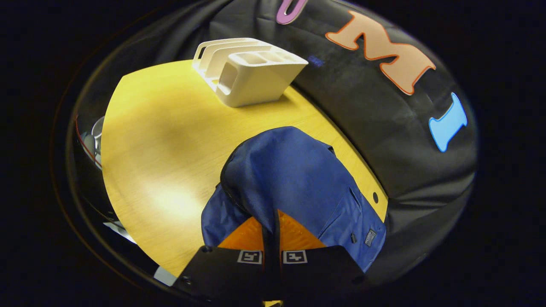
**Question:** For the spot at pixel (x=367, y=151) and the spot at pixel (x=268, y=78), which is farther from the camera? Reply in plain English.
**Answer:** In this photo, of the spot at pixel (x=367, y=151) and the spot at pixel (x=268, y=78), the more distant one is the spot at pixel (x=367, y=151).

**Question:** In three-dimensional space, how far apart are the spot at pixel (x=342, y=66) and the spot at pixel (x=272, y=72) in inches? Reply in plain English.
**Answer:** A string stretched from the spot at pixel (x=342, y=66) to the spot at pixel (x=272, y=72) would measure 11.3 inches.

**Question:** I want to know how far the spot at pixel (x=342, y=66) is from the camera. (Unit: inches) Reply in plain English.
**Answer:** The spot at pixel (x=342, y=66) lies at roughly 12.8 inches from the camera.

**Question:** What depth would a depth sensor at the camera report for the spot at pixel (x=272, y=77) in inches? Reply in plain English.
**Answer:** From the lens, the spot at pixel (x=272, y=77) is about 11.4 inches away.

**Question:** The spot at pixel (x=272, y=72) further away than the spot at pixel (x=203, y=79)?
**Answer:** No.

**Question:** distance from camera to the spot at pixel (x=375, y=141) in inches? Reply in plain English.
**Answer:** From the lens, the spot at pixel (x=375, y=141) is about 16.6 inches away.

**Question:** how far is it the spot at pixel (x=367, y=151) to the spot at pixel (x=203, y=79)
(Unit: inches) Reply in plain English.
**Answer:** The spot at pixel (x=367, y=151) and the spot at pixel (x=203, y=79) are 27.7 inches apart.

